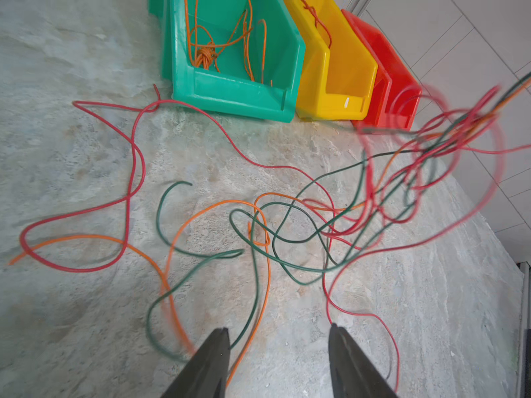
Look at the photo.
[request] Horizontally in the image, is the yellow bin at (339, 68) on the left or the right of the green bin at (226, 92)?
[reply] right
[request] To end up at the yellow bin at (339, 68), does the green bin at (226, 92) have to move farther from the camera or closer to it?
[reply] farther
